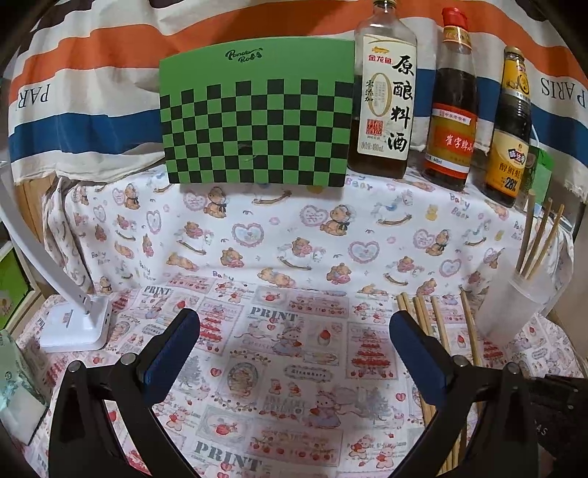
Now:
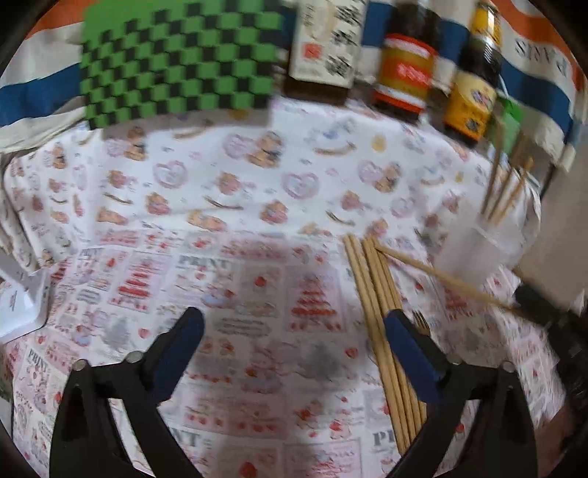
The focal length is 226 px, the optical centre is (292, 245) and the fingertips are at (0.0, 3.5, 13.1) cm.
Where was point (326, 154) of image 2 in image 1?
[387, 224]
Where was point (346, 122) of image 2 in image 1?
[404, 196]
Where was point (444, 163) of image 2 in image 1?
[486, 224]
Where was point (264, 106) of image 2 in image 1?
[338, 185]
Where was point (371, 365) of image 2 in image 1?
[416, 407]
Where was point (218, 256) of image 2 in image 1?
[287, 310]
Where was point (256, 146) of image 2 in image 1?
[328, 217]
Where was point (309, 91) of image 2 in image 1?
[370, 162]
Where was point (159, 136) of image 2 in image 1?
[240, 199]
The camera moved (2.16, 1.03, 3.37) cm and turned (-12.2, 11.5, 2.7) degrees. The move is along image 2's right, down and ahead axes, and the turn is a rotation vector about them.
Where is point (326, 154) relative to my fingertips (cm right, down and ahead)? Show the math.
In image 1: (387, 224)
Lens distortion: too large to triangulate
Depth ≈ 20.1 cm
Right of the camera ≈ 3.2 cm
Down from the camera ≈ -8.6 cm
Offset = (right, down, depth) - fingertips = (3.2, -8.6, 20.1) - (0.0, 3.5, 13.1) = (3.2, -12.1, 7.0) cm
Between the fingers? no
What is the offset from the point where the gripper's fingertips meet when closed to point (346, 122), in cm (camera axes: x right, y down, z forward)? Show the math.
In image 1: (404, 196)
Lens distortion: too large to triangulate
Depth ≈ 17.8 cm
Right of the camera ≈ 4.8 cm
Down from the camera ≈ -11.1 cm
Offset = (right, down, depth) - fingertips = (4.8, -11.1, 17.8) - (0.0, 3.5, 13.1) = (4.8, -14.6, 4.7) cm
Between the fingers? no
